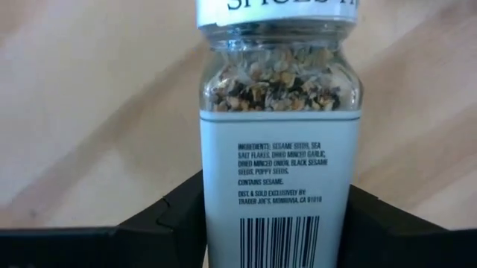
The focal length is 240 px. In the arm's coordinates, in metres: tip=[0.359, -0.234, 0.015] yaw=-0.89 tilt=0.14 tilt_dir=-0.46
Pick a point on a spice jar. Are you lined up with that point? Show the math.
Spice jar: at (280, 88)
Going straight down, the gripper lands at: (262, 178)
Gap right in the image ≈ -0.005 m (measured in the arm's xy plane; from this camera angle, the point appears right of the landing spot)
Gap up in the image ≈ 0.044 m
Image right, in the arm's axes = (cos(yaw), sin(yaw)) = (cos(-0.89), sin(-0.89)) = (0.629, -0.777)
Image up, in the arm's axes = (-sin(yaw), cos(yaw)) = (0.777, 0.629)
Move = gap right × image right + gap up × image up = -0.005 × (0.629, -0.777) + 0.044 × (0.777, 0.629) = (0.031, 0.032) m
Target = tip + move = (0.359, -0.234) + (0.031, 0.032) = (0.390, -0.202) m
Distance to move = √(0.031² + 0.032²) = 0.045 m
Lined up (within 0.02 m)? 0.045 ≥ 0.02, so no
